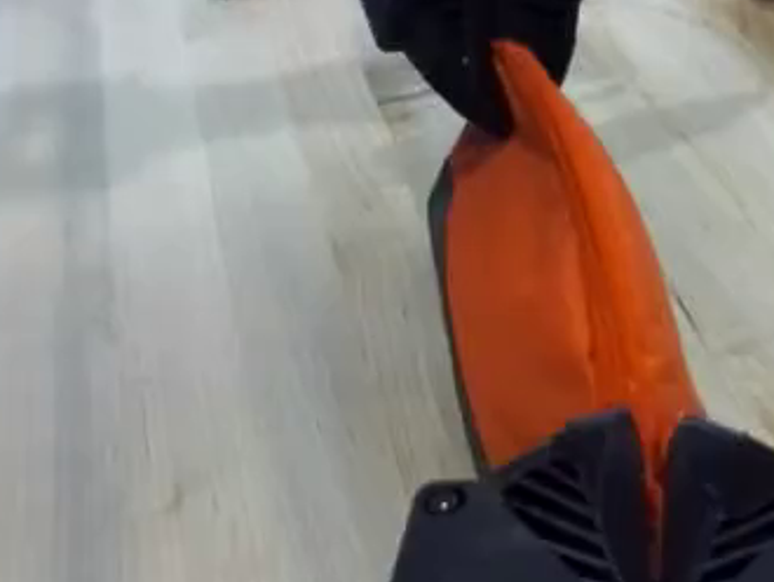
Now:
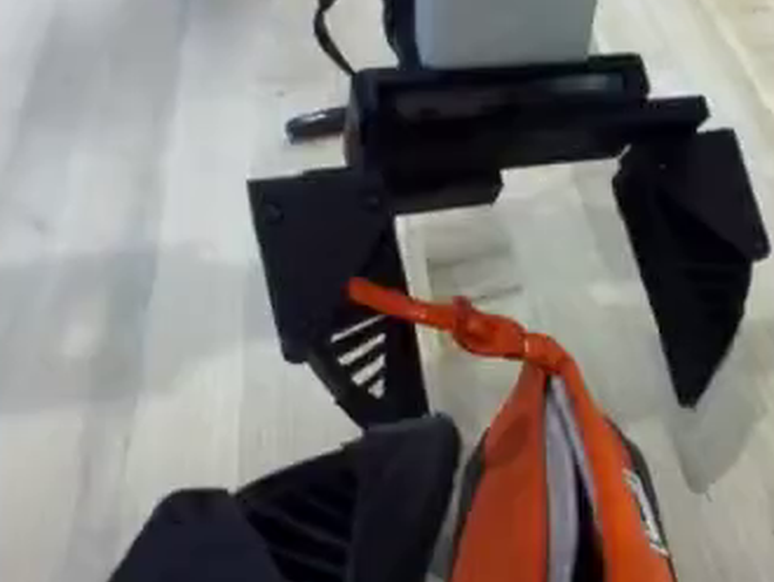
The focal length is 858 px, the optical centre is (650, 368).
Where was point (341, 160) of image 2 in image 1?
[268, 8]
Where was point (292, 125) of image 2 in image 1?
out of view
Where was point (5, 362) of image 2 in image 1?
out of view
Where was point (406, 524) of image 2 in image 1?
on the gripper
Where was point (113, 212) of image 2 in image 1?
[50, 54]
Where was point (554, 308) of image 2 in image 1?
hidden
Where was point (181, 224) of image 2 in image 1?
[121, 59]
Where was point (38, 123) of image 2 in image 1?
out of view
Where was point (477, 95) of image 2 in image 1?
out of view
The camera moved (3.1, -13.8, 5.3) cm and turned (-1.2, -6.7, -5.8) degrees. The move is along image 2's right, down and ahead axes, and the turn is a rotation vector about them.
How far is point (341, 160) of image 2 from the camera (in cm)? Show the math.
In image 1: (268, 8)
Lens distortion: small
Corrected for the turn = (268, 8) rotated by (1.2, 6.7, 5.8) degrees = (417, -29)
Disparity in y = -29 - 160 = -189 px
Pixels from centre = -29 - 368 = -397 px
Depth = (focal length × move down - pixels from centre × move ahead) / disparity = (858 × (-13.8) - (-397) × 5.3) / (-189) = (-11840.4 - (-2104.1)) / (-189) = -9736.3 / (-189) = 51.5 cm
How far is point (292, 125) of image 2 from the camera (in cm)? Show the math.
In image 1: out of view, so can't triangulate
Depth ≈ 51.9 cm
